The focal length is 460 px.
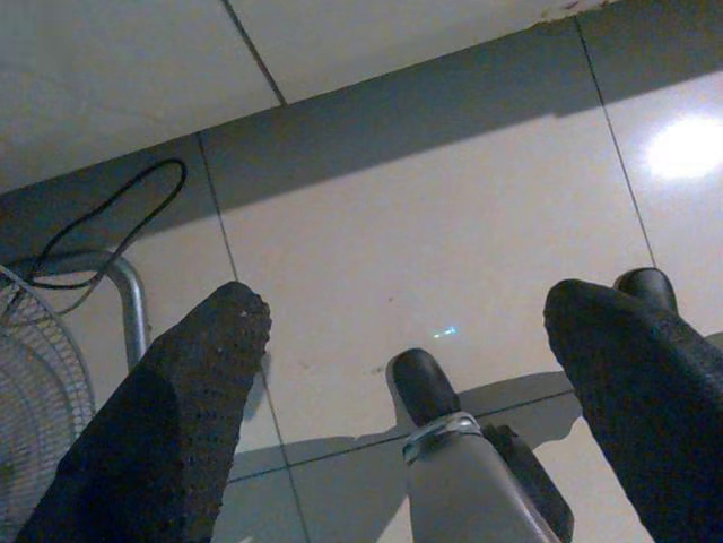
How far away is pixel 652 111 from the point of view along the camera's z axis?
24.96 inches

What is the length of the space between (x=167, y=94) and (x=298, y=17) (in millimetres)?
172

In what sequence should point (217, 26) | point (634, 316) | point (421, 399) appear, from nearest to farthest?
point (634, 316) < point (217, 26) < point (421, 399)

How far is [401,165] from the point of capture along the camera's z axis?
660 millimetres

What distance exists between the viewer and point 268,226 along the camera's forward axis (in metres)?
0.679

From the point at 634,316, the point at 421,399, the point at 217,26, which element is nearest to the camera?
the point at 634,316

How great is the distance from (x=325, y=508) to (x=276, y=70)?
59.2cm

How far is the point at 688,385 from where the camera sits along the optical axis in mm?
62

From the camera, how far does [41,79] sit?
0.412 m

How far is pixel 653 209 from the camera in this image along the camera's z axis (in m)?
0.631

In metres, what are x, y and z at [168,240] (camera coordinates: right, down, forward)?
(-0.295, -0.049, 0.692)

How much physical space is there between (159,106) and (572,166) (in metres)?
0.542

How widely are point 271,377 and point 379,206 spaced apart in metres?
0.297

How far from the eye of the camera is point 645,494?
7.0 cm

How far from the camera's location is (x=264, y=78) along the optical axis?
0.513 meters

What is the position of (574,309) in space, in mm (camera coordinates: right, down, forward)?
(42, 7, 91)

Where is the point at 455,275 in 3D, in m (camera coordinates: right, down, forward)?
(0.132, 0.004, 0.654)

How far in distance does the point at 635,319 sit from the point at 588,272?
2.055ft

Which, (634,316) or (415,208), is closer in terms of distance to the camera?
(634,316)

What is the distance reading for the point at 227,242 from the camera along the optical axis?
2.248ft

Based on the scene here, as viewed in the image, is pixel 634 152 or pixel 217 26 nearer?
pixel 217 26

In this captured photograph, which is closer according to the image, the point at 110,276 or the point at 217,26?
the point at 217,26

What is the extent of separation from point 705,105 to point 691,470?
0.758 metres
